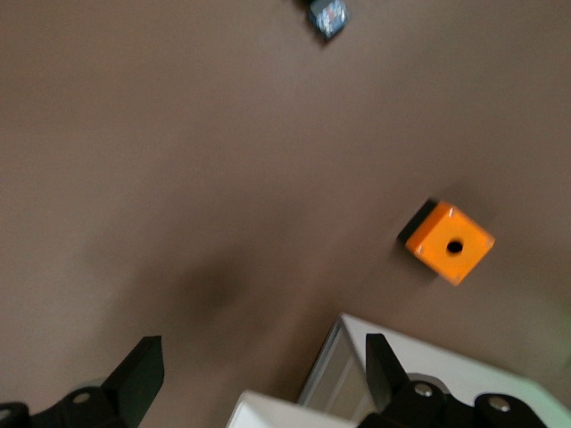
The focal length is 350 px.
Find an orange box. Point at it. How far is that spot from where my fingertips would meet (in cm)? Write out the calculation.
Where the fingertips would meet: at (264, 341), depth ≈ 16.4 cm
Orange box: at (441, 235), depth ≈ 42.9 cm
Ahead = object depth - fingertip depth = 42.9 - 16.4 = 26.5 cm
Right of the fingertips ≈ 20.2 cm
Down from the fingertips ≈ -3.4 cm
Distance = √(ahead² + right² + down²) = √(26.5² + 20.2² + (-3.4)²) = 33.5 cm
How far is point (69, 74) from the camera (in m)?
0.419
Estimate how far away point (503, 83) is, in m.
0.446
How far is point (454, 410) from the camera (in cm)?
10.1
